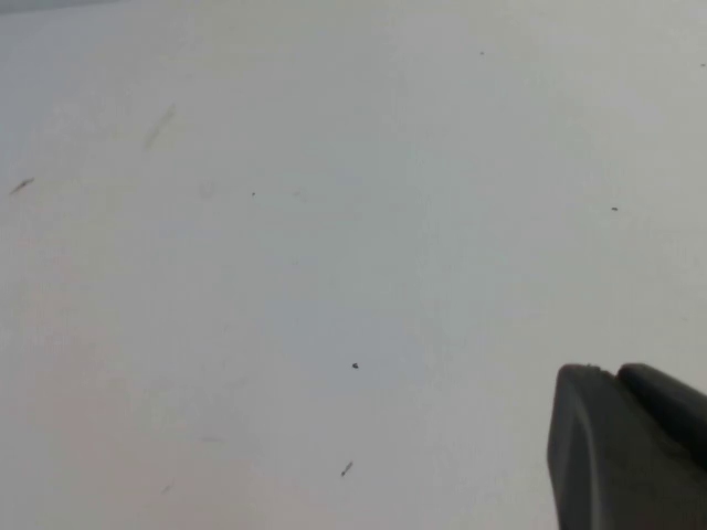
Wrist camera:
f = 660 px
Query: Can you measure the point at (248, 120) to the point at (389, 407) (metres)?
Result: 0.252 metres
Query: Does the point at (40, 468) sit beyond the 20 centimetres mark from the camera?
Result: yes
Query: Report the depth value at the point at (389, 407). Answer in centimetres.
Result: 27.2 centimetres
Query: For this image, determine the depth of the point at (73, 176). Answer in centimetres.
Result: 42.4 centimetres
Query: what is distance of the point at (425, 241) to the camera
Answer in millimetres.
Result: 345 millimetres
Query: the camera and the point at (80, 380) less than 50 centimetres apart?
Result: yes
